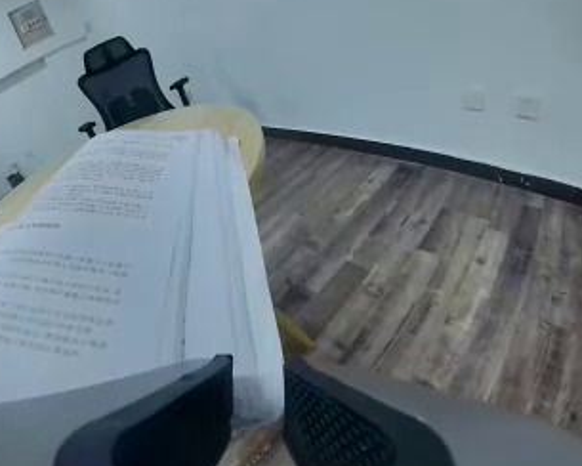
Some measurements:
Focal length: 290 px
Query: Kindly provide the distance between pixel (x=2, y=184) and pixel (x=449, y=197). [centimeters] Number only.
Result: 490.2
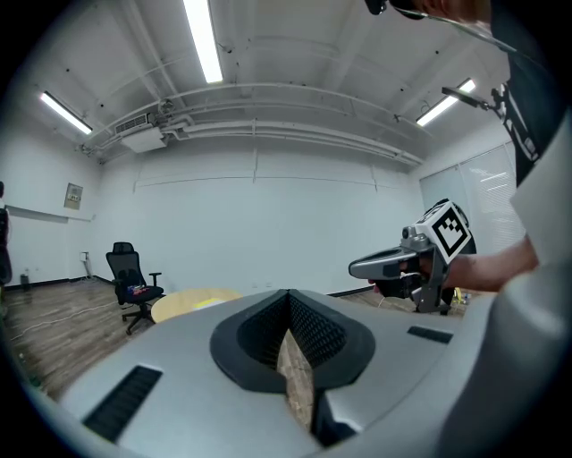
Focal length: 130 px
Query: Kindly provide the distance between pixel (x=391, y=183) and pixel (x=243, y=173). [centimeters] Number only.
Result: 328.6
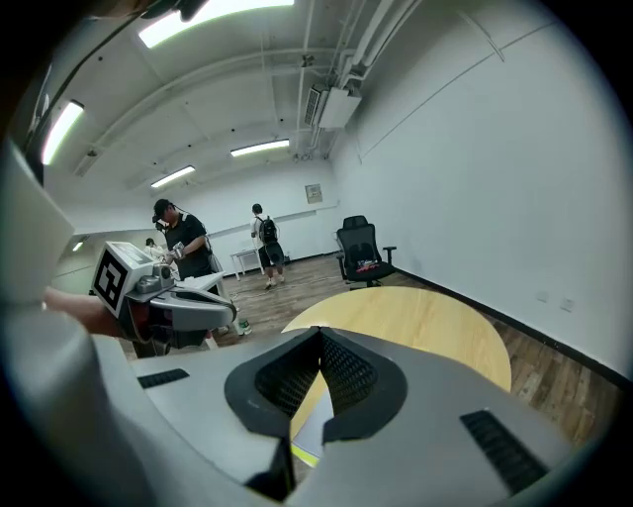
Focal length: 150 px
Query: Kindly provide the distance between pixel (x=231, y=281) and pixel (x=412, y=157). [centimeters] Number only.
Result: 460.7
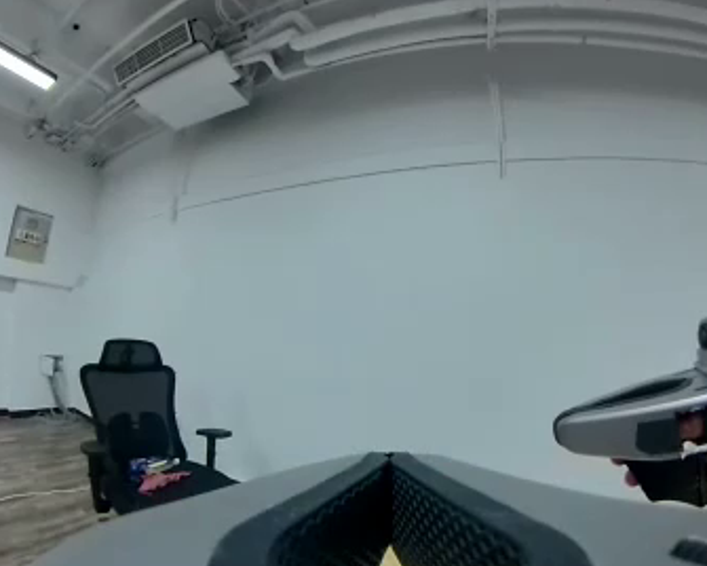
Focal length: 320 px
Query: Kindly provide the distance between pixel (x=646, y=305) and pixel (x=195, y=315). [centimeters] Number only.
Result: 288.3
